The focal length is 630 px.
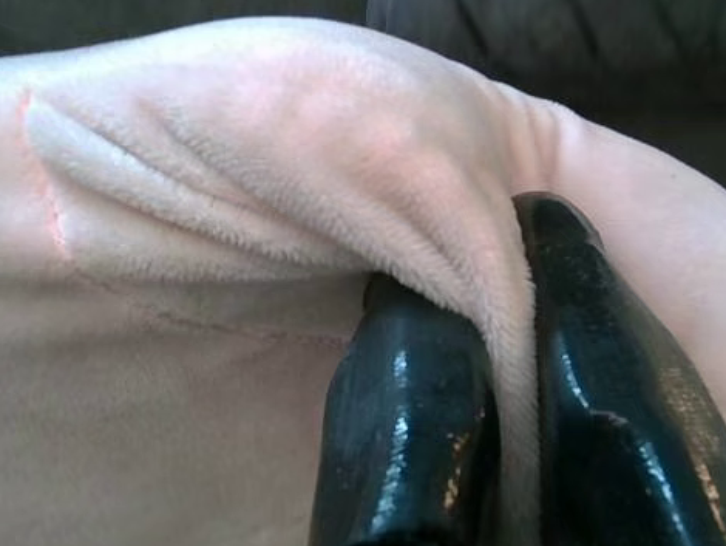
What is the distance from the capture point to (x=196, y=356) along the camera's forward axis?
9.3cm

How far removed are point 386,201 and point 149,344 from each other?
4.5 centimetres

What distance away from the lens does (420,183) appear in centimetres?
6.4

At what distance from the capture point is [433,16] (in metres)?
0.304

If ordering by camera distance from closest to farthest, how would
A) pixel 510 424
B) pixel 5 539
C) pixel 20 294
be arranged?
pixel 510 424 < pixel 20 294 < pixel 5 539

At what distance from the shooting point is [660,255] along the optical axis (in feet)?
0.316

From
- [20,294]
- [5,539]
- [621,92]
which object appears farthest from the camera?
[621,92]

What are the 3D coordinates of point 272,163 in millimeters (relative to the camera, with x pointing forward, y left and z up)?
(68, 9, 12)

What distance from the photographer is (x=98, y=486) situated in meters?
0.104

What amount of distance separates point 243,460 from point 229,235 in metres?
0.047

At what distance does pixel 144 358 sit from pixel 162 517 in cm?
3.3

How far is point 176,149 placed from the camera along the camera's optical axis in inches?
2.85

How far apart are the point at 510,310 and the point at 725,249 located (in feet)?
0.189

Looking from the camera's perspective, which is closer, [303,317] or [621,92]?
[303,317]

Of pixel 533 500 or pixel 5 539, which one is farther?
pixel 5 539

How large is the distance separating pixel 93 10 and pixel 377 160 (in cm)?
49.9

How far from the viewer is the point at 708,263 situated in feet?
0.311

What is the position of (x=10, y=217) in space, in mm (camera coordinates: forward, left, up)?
(83, 45, 7)

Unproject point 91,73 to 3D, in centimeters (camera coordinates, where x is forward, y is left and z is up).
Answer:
(8.1, 3.4, 2.6)

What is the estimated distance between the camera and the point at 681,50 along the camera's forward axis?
24.8 centimetres

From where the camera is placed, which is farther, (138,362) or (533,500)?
(138,362)

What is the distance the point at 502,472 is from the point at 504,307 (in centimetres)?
1.6

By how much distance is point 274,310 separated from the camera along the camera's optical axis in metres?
0.085
